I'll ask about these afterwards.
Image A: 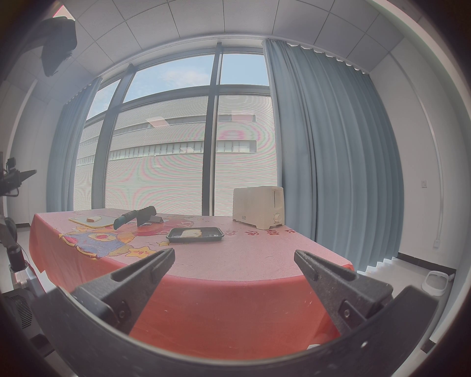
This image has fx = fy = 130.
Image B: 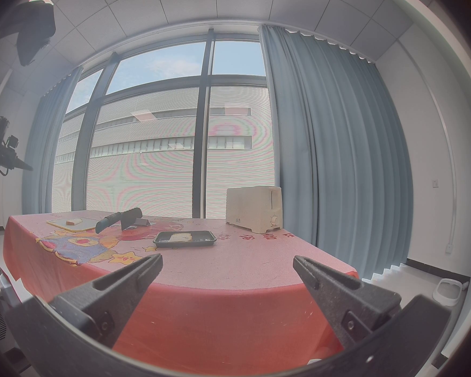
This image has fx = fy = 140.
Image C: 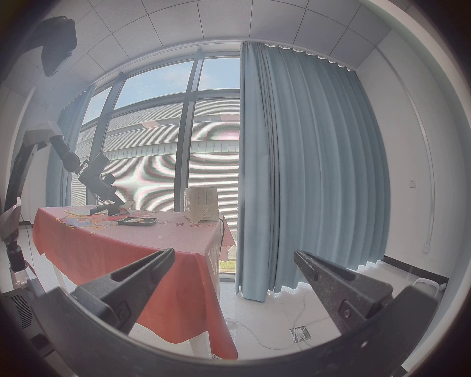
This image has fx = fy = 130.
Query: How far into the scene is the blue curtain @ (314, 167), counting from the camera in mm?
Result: 999
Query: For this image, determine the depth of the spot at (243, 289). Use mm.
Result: 896
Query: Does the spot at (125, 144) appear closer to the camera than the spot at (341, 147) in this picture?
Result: no
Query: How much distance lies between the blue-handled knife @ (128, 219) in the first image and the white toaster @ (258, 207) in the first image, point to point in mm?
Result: 449
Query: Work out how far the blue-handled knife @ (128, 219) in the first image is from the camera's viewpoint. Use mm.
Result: 325
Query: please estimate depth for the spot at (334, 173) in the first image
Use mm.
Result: 901
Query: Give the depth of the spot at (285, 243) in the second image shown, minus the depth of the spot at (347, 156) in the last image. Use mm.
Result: -635
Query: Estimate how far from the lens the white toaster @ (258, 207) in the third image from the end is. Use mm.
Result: 475
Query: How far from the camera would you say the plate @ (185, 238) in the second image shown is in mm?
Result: 334
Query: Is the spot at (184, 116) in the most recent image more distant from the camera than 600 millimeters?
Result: yes
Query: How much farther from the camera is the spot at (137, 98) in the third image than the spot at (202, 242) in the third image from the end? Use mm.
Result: 974
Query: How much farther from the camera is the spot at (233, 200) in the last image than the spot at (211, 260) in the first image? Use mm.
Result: 945
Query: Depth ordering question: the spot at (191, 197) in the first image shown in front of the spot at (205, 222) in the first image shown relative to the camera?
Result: no
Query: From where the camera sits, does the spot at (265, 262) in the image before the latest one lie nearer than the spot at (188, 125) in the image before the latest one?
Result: yes
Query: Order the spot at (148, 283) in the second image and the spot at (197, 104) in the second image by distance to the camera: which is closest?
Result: spot at (148, 283) in the second image
